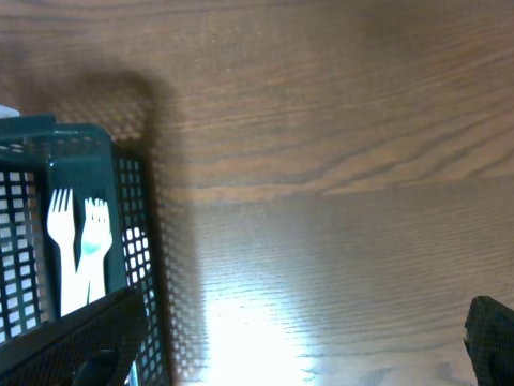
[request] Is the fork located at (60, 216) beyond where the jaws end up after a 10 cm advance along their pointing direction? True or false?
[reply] True.
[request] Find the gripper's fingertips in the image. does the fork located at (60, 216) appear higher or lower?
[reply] Higher.
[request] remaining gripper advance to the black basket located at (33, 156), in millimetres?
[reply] 230
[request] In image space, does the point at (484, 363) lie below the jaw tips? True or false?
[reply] True.
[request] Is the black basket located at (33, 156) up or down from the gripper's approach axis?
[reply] down
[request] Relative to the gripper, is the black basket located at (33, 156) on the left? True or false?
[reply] True.
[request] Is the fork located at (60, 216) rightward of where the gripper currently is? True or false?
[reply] False.
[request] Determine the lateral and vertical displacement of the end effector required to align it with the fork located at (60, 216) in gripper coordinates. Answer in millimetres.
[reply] left 243, down 93
